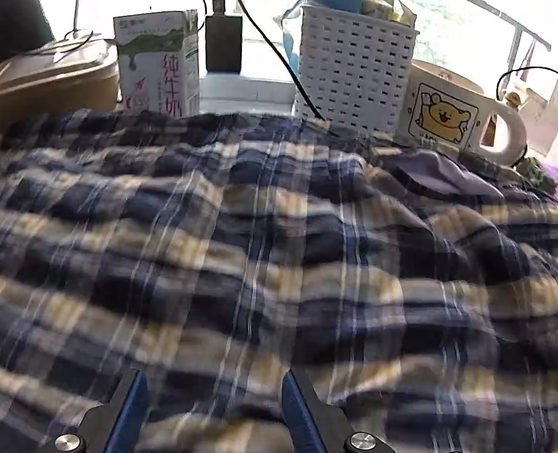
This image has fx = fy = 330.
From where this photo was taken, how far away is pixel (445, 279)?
The depth of pixel (445, 279) is 14.1 centimetres.
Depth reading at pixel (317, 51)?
The estimated depth of pixel (317, 51) from the camera is 25.2 centimetres.
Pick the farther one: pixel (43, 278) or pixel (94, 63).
From the camera's viewpoint, the farther of pixel (43, 278) and pixel (94, 63) is pixel (94, 63).
